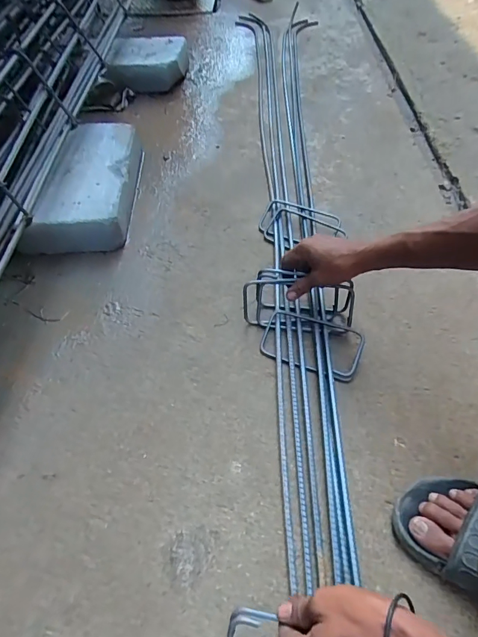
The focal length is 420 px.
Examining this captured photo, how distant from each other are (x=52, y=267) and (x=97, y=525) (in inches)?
17.89

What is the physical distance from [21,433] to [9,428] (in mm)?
19

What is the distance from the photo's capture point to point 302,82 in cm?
114.5

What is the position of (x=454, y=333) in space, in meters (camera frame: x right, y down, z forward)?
(0.325, 0.023, 0.628)

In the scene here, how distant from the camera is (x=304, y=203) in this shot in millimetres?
805

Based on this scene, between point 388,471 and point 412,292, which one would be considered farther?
point 412,292

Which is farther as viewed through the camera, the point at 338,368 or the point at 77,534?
the point at 338,368

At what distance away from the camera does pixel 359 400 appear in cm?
56.5

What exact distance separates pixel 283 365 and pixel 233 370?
0.241ft

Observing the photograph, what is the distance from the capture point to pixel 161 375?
601 millimetres

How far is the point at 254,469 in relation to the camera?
51.6 centimetres

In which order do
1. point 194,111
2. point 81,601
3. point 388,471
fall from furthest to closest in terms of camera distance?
point 194,111 > point 388,471 > point 81,601

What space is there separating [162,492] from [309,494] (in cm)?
17.4

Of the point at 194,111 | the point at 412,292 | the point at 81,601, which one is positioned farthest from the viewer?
the point at 194,111

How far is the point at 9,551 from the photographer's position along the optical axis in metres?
0.467

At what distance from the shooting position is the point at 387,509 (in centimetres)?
48.3

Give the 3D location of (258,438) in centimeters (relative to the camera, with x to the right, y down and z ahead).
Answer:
(2.5, 15.5, 54.0)

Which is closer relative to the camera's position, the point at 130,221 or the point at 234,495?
the point at 234,495

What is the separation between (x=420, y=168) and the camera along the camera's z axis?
2.929 feet

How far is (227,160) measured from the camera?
3.052ft

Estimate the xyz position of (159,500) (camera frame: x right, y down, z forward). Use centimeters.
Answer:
(-9.5, 21.5, 49.5)

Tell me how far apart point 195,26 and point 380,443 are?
1.511 meters

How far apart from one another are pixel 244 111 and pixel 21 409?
2.804ft
